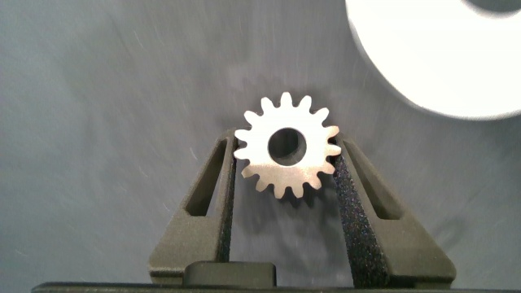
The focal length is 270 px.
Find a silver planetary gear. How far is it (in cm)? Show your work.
Position in the image: (286, 117)
Opposite edges: (285, 93), (289, 186)
Apparent span = √((289 − 285)² + (186 − 93)²) = 93 px
Physical span ≈ 3.8 cm
Depth = focal length × physical span / apparent span = 270 × 3.8 / 93 = 11.0 cm
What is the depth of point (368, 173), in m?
0.094
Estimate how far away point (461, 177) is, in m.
0.137
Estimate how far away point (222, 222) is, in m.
0.074
